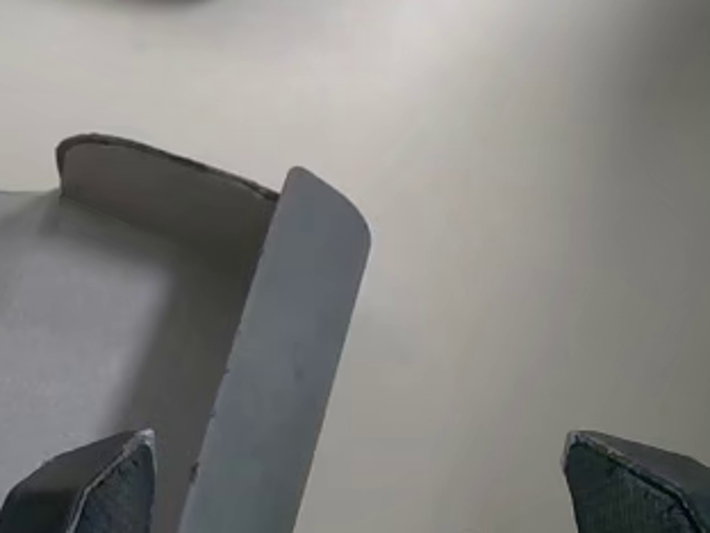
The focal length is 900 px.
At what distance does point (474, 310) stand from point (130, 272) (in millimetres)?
69

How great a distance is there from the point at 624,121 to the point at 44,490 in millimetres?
180

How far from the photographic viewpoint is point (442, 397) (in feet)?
0.558

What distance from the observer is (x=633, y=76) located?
0.231 metres

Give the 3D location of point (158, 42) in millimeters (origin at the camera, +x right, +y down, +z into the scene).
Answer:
(-46, -51, 212)

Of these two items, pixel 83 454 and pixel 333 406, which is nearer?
pixel 83 454

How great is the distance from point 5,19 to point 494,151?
4.57 inches

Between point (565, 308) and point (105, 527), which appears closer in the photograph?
point (105, 527)

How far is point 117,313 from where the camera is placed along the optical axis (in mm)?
171

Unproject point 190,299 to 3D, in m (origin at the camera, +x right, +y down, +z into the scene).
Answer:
(-0.032, 0.007, 0.174)

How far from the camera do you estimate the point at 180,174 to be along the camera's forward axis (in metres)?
0.166

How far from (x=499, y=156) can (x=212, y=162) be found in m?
0.065

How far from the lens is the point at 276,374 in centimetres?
13.0

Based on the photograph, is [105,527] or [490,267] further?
[490,267]

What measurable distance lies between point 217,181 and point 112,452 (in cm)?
8.2

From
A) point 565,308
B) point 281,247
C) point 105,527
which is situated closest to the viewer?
point 105,527

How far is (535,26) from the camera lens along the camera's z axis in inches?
9.31

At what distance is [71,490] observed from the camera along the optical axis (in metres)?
0.074

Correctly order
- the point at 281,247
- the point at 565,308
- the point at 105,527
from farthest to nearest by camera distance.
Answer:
the point at 565,308
the point at 281,247
the point at 105,527

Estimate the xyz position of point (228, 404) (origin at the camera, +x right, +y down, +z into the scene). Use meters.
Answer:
(-0.017, 0.019, 0.119)

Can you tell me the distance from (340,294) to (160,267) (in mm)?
47

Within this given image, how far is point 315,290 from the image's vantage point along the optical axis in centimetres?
14.2

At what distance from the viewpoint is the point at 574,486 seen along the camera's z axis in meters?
0.101
